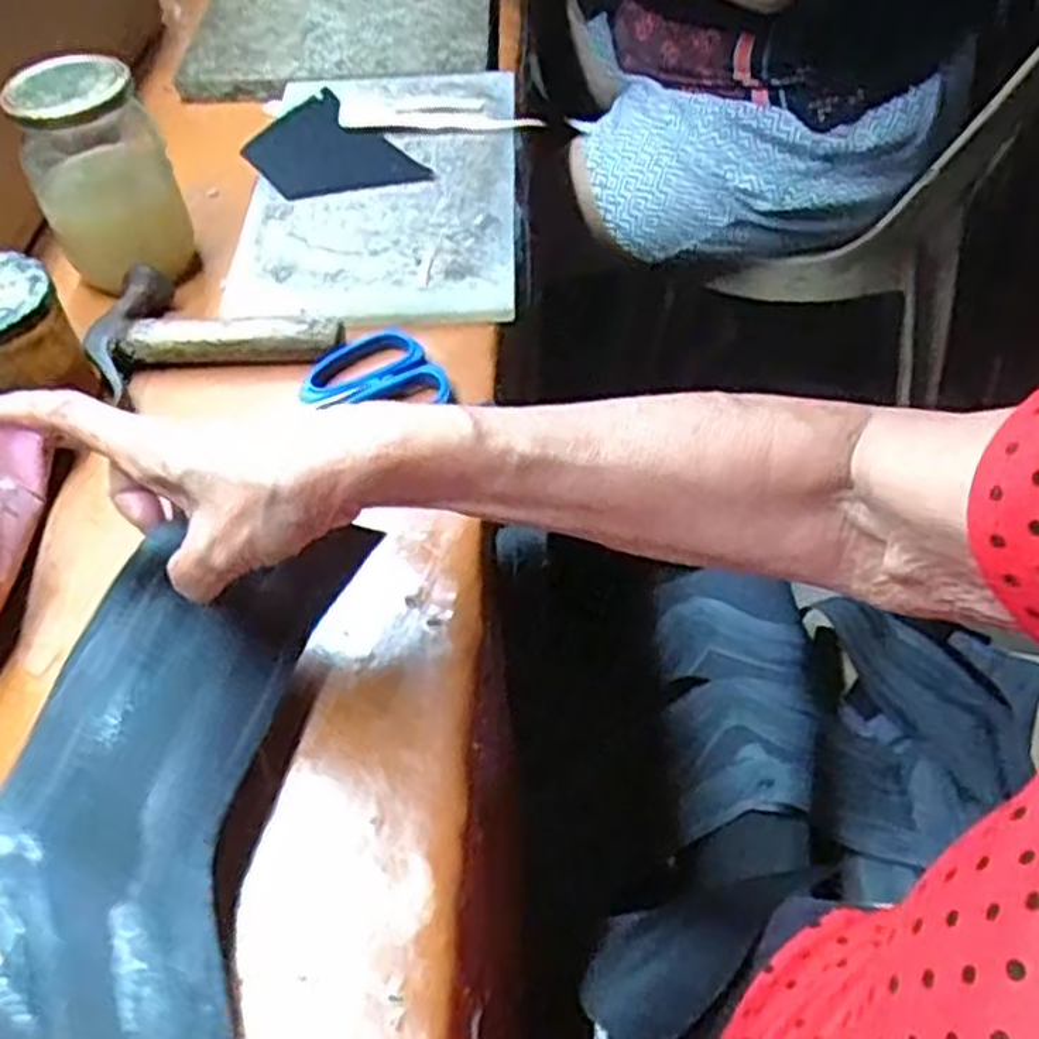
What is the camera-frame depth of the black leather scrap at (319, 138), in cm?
67.4
